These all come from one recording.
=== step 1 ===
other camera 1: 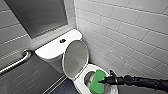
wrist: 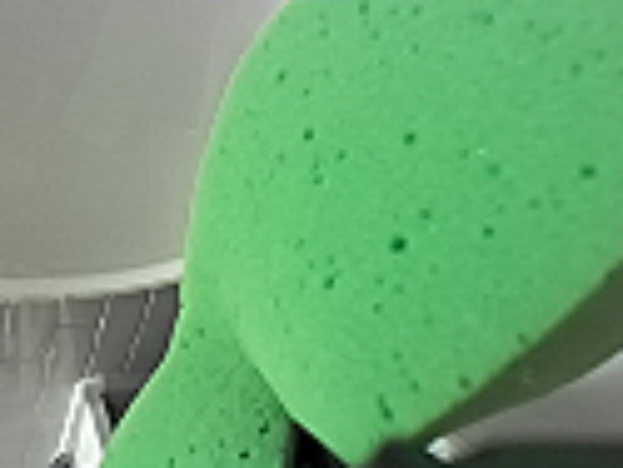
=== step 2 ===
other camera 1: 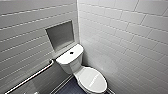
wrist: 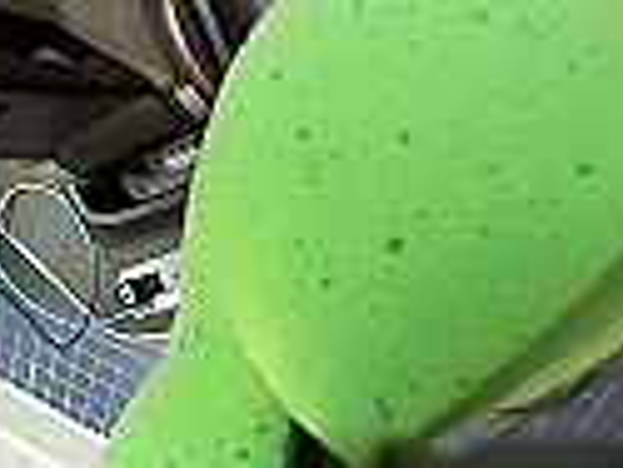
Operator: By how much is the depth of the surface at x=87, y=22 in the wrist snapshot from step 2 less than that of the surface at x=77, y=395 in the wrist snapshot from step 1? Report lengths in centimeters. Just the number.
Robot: 59.8
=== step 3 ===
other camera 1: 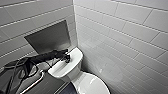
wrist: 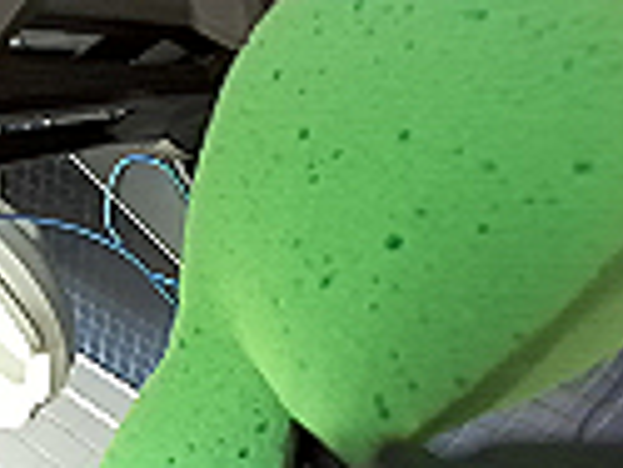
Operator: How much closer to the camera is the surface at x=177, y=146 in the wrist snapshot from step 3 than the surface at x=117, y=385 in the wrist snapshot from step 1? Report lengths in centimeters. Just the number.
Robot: 45.8
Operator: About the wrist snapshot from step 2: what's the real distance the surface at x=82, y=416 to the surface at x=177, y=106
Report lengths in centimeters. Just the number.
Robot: 89.5
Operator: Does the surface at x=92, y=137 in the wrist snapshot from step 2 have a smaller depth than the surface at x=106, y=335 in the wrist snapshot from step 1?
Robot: yes
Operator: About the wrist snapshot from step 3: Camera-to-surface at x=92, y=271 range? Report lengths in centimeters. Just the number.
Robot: 98.8
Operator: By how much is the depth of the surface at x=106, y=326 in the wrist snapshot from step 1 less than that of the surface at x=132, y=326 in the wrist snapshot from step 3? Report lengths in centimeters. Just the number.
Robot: 22.3
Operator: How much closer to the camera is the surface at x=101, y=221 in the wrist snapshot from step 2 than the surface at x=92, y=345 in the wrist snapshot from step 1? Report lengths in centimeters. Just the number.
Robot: 37.7
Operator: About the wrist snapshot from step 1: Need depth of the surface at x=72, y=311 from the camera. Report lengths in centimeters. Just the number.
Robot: 72.4
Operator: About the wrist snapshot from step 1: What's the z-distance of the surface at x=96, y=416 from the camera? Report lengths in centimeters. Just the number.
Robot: 81.2
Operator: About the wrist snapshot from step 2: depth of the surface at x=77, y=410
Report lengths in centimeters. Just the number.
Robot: 93.6
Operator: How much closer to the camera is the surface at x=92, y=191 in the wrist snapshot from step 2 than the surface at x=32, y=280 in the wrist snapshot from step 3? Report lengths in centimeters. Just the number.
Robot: 14.1
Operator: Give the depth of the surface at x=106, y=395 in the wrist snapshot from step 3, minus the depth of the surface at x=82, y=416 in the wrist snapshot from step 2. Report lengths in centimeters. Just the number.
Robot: 17.2
